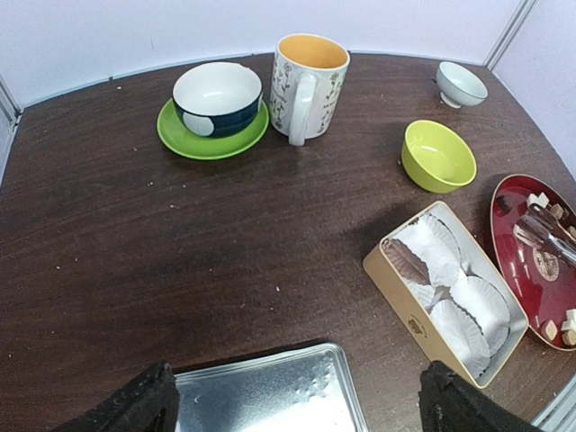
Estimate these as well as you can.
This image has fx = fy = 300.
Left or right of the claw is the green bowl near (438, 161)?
right
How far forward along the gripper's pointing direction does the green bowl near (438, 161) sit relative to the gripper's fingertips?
35.4 centimetres
